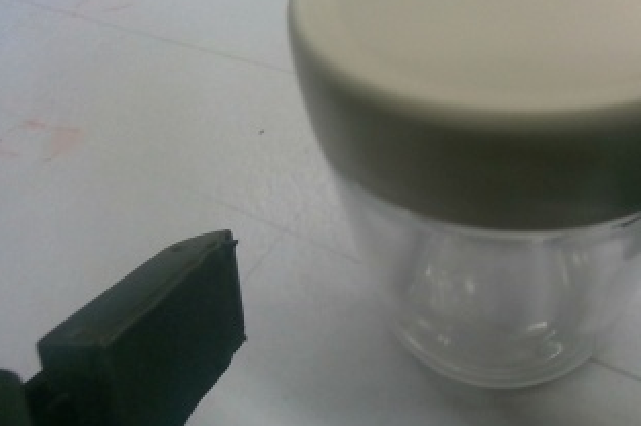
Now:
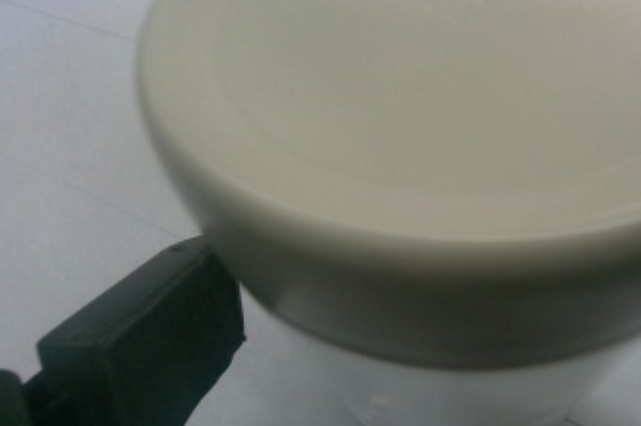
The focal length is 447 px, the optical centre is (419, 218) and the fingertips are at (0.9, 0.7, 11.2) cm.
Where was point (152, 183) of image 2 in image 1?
[219, 166]
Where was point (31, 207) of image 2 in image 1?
[117, 189]
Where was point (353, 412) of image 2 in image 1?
[398, 337]
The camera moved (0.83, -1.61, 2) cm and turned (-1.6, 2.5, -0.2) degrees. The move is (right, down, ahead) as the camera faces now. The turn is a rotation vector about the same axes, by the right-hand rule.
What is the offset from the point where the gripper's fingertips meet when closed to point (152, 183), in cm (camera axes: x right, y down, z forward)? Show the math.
In image 1: (219, 166)
Lens distortion: small
Corrected for the turn = (219, 166) rotated by (1.6, -2.5, 0.2) degrees = (195, 151)
Disparity in x = 195 − 152 = 43 px
Pixels from centre = 195 − 419 = -224 px
Depth = (focal length × move right − pixels from centre × move ahead) ÷ disparity = (447 × 0.83 − (-224) × 2) ÷ 43 = (371.01 − (-448)) ÷ 43 = 819.01 ÷ 43 = 19.0 cm
Right of the camera = (x − centre x) × depth ÷ focal length = (152 − 419) × 19.0 ÷ 447 = -11.3 cm
Down from the camera = (y − centre y) × depth ÷ focal length = (183 − 218) × 19.0 ÷ 447 = -1.5 cm
From the fingertips = (right, down, depth) − fingertips = (-11.3, -1.5, 19.0) − (0.9, 0.7, 11.2) = (-12.2, -2.2, 7.8) cm
Between the fingers? no
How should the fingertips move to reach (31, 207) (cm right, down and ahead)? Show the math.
In image 1: (117, 189)
Lens distortion: small
Corrected for the turn = (117, 189) rotated by (1.6, -2.5, 0.2) degrees = (87, 174)
Disparity in x = 87 − 31 = 56 px
Pixels from centre = 87 − 419 = -332 px
Depth = (focal length × move right − pixels from centre × move ahead) ÷ disparity = (447 × 0.83 − (-332) × 2) ÷ 56 = (371.01 − (-664)) ÷ 56 = 1035.01 ÷ 56 = 18.5 cm
Right of the camera ≈ -16.2 cm
Down from the camera ≈ -0.5 cm
From the fingertips = (right, down, depth) − fingertips = (-16.2, -0.5, 18.5) − (0.9, 0.7, 11.2) = (-17.1, -1.2, 7.3) cm
Between the fingers? no
